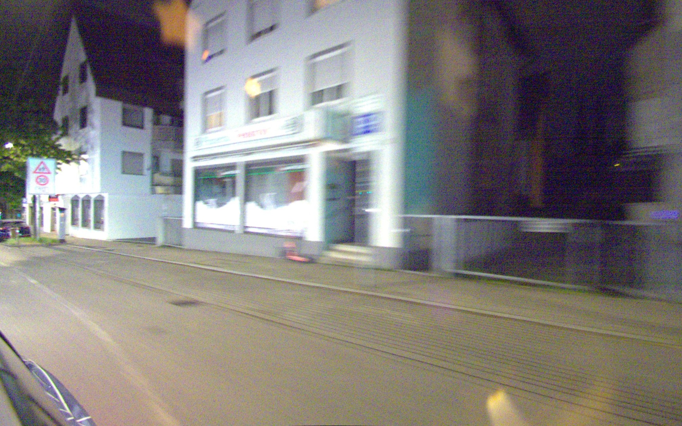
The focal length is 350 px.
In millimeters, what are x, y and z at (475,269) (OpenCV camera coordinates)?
(3511, 1415, 8905)

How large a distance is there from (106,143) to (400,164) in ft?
64.4

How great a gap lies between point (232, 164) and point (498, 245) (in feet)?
31.1

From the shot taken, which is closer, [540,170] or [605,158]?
[540,170]

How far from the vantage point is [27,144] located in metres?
22.5

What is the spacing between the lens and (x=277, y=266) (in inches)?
396

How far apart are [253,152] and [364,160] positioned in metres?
4.07

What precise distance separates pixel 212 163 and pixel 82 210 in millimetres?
16488

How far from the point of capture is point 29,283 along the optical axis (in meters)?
8.36

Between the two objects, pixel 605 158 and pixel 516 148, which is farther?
pixel 605 158

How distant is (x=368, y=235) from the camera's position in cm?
1231

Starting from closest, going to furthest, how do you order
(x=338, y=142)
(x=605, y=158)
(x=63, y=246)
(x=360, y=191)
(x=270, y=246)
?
(x=338, y=142)
(x=360, y=191)
(x=270, y=246)
(x=63, y=246)
(x=605, y=158)

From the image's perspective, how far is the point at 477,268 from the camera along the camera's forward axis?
8849 mm

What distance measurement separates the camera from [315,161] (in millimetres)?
10506

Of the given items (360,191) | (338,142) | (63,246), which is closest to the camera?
(338,142)

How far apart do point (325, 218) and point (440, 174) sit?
12.3 ft

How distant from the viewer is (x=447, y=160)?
1107cm

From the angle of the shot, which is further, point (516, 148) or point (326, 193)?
point (516, 148)

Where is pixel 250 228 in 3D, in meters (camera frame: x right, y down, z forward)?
(-3.06, 0.58, 12.70)

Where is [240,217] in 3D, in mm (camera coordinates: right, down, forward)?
(-3459, 197, 12853)

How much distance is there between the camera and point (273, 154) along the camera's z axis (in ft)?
38.4

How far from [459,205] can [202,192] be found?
10465 millimetres

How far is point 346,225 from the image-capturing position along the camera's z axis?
11.2 meters
